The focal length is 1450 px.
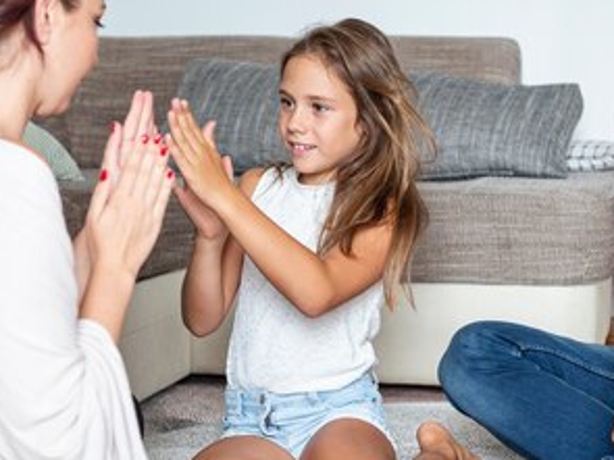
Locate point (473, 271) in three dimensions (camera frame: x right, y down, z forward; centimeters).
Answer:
(36, 9, 316)

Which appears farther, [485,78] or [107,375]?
[485,78]

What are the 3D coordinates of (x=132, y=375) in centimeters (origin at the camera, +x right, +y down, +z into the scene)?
(-35, 29, 292)

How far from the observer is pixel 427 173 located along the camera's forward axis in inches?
137

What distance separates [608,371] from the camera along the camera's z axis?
88.1 inches

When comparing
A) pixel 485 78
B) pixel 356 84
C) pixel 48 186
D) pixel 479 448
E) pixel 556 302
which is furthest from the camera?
pixel 485 78

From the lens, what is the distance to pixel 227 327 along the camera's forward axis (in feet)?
10.6

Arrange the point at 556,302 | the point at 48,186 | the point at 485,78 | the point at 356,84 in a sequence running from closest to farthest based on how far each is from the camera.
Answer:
1. the point at 48,186
2. the point at 356,84
3. the point at 556,302
4. the point at 485,78

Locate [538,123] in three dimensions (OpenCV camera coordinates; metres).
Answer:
(0.57, -0.26, 3.58)

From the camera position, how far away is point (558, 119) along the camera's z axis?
3.61 metres

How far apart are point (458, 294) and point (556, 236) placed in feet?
0.81

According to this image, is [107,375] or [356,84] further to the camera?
[356,84]

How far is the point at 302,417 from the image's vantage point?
2086 mm

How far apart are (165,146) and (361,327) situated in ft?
2.18

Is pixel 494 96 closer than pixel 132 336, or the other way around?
pixel 132 336

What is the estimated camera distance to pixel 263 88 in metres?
3.71

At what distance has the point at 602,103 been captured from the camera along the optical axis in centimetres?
438

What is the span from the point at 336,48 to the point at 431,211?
42.8 inches

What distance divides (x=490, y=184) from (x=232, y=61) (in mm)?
995

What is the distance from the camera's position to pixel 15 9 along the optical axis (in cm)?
142

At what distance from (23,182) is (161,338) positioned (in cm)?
171

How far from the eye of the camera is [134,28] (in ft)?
15.3

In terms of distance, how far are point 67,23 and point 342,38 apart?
72cm
